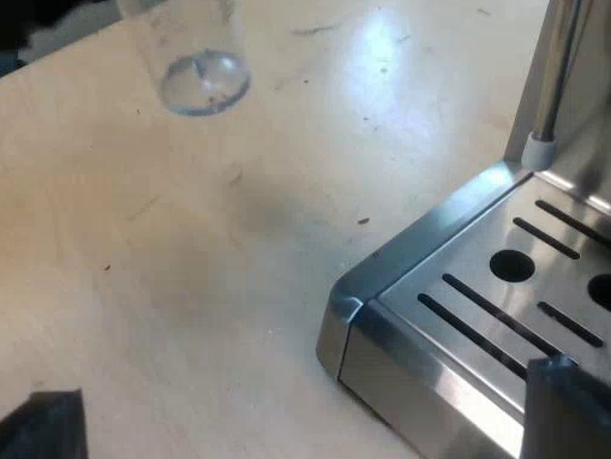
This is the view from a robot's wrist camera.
<question>how far apart the espresso machine located at (x=477, y=323) and the counter located at (x=141, y=299)
[cm] Roughly is fine. Reply in plain English.</question>
<answer>As the crow flies, the espresso machine located at (x=477, y=323) to the counter located at (x=141, y=299) is 19 centimeters.</answer>
<question>how far apart point (x=382, y=304) and point (x=420, y=10)
[cm] Roughly is fine. Reply in plain English.</question>
<answer>As the crow flies, point (x=382, y=304) to point (x=420, y=10) is 34 centimeters.</answer>
<question>how far apart point (x=448, y=355) and point (x=125, y=304)
[cm] Roughly is fine. Reply in plain English.</question>
<answer>As the crow flies, point (x=448, y=355) to point (x=125, y=304) is 19 centimeters.</answer>
<question>how far apart point (x=6, y=274) and point (x=378, y=139)
[cm] Roughly is fine. Reply in plain English.</question>
<answer>As the crow flies, point (x=6, y=274) to point (x=378, y=139) is 24 centimeters.</answer>
<question>Is point (x=420, y=10) nearer to the camera than the counter located at (x=141, y=299), or the other way round? Reply in plain English.</question>
<answer>Between the counter located at (x=141, y=299) and point (x=420, y=10), the lens is nearest to the counter located at (x=141, y=299).</answer>
<question>At what distance from the camera does the espresso machine located at (x=477, y=323) appear? [cm] Roughly is fine. Reply in plain English.</question>
<answer>Seen from the camera, the espresso machine located at (x=477, y=323) lies at a depth of 30 centimeters.</answer>
<question>Does the gap between the lens and point (x=448, y=355) exceed 48 centimeters? Answer yes or no.</question>
<answer>no</answer>
<question>How far back from the lens is point (x=378, y=139)? [cm] Roughly is fine. Reply in plain English.</question>
<answer>The depth of point (x=378, y=139) is 47 centimeters.</answer>
